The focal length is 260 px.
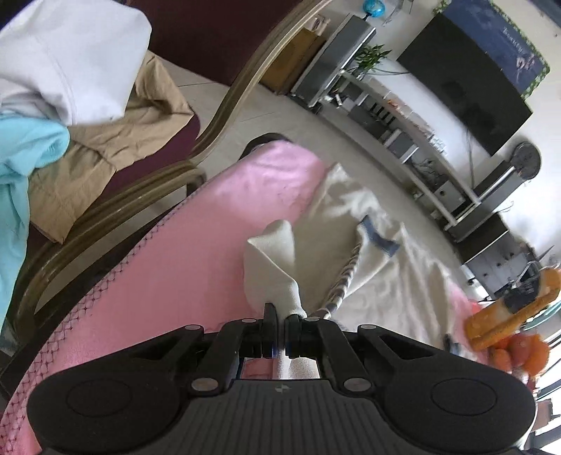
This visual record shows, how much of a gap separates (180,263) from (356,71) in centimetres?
227.8

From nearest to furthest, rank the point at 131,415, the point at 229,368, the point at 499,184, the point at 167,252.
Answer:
the point at 131,415 → the point at 229,368 → the point at 167,252 → the point at 499,184

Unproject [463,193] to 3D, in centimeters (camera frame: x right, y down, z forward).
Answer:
(165.1, -49.2, 194.5)

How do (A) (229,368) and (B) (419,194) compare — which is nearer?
(A) (229,368)

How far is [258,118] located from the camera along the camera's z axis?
1441 mm

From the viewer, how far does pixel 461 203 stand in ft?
6.489

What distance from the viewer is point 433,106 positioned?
5.768 feet

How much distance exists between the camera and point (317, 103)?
2.032m

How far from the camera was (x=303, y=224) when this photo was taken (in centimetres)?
31.0

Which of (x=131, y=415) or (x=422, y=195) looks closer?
(x=131, y=415)

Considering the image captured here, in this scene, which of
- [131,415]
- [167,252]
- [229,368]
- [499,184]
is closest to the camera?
[131,415]

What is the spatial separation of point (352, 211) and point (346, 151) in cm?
169.0

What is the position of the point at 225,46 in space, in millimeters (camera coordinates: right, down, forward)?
(-80, -279, 278)

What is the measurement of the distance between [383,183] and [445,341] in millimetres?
1796

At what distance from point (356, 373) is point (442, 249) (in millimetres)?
2273

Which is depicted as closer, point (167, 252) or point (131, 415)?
point (131, 415)

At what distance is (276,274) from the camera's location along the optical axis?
0.160m

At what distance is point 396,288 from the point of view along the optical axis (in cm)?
34.4

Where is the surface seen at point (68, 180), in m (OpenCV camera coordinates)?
(-0.127, -0.039, 0.112)

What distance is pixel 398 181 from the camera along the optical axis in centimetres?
220.4

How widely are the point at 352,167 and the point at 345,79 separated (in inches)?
33.82

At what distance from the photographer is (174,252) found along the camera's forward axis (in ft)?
0.644

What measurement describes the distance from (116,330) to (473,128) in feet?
8.513
